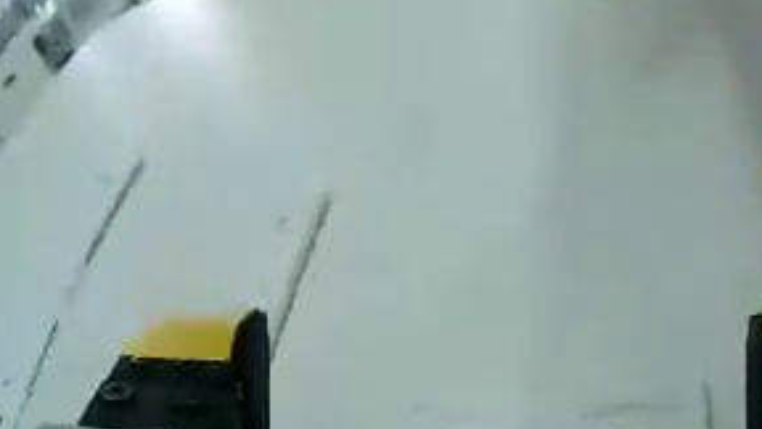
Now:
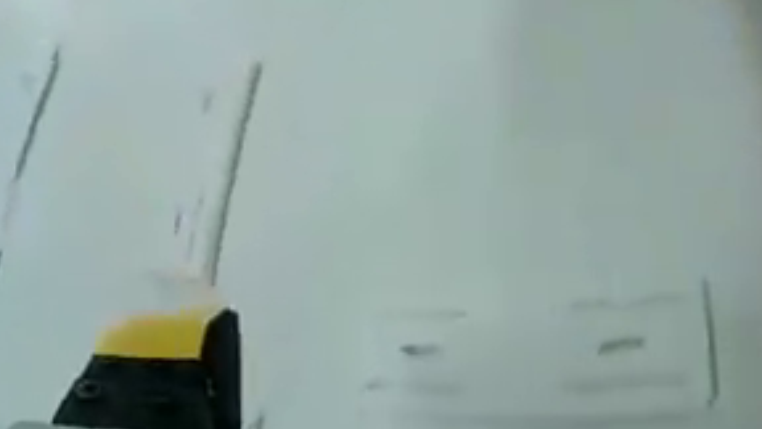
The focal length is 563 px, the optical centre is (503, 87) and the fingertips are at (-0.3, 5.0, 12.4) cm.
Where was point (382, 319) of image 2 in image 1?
[418, 415]
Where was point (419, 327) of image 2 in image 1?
[451, 423]
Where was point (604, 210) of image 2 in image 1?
[622, 328]
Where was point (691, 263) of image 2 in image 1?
[698, 369]
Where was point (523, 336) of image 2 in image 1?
out of view
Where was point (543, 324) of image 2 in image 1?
[561, 423]
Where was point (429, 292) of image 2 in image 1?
[461, 396]
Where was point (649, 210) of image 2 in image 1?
[662, 327]
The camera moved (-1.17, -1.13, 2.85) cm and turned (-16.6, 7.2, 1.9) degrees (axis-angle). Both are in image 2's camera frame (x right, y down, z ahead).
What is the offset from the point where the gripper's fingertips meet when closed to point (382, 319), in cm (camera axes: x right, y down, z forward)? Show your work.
In image 1: (418, 415)
Lens distortion: too large to triangulate
Estimated depth ≈ 17.1 cm
Right of the camera ≈ -4.0 cm
Down from the camera ≈ 7.6 cm
Offset = (right, down, depth) - fingertips = (-4.0, 7.6, 17.1) - (-0.3, 5.0, 12.4) = (-3.7, 2.6, 4.7) cm
Between the fingers? no
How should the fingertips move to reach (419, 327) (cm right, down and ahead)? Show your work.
In image 1: (451, 423)
Lens distortion: too large to triangulate
Estimated depth ≈ 16.6 cm
Right of the camera ≈ -2.7 cm
Down from the camera ≈ 7.6 cm
Offset = (right, down, depth) - fingertips = (-2.7, 7.6, 16.6) - (-0.3, 5.0, 12.4) = (-2.4, 2.6, 4.2) cm
Between the fingers? no
